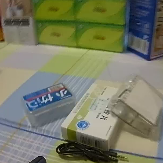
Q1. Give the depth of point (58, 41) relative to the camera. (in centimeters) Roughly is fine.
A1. That's 58 cm.

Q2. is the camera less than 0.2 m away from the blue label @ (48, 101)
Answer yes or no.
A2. No.

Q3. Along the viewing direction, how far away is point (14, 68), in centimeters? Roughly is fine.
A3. Point (14, 68) sits about 49 cm away.

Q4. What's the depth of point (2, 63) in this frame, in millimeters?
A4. Point (2, 63) sits about 520 mm away.

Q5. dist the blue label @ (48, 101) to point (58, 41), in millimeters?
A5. 302 mm or so.

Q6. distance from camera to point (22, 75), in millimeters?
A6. I'd say 455 mm.

